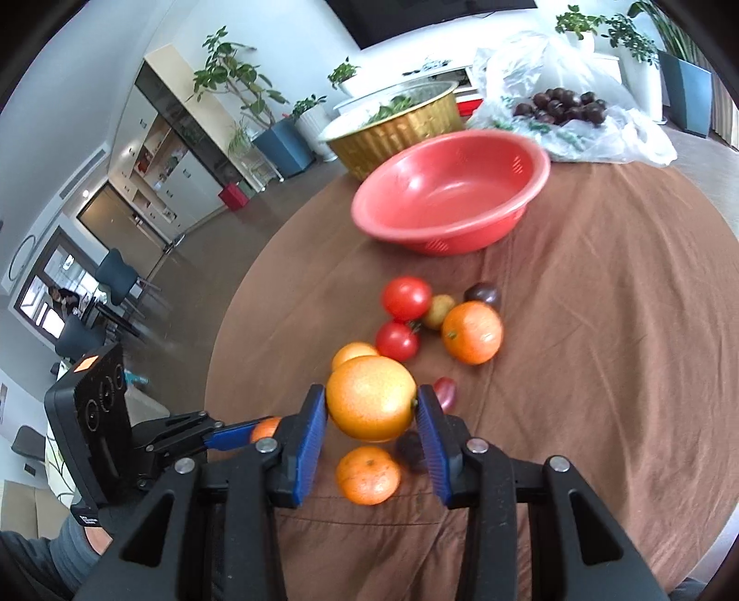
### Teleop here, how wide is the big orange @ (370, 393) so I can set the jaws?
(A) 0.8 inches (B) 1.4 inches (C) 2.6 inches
(B) 1.4 inches

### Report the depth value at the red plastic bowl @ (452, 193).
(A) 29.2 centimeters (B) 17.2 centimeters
(A) 29.2 centimeters

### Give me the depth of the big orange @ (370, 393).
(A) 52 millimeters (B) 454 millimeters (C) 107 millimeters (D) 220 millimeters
(C) 107 millimeters

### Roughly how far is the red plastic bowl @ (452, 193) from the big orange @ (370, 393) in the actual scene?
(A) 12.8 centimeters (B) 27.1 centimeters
(B) 27.1 centimeters

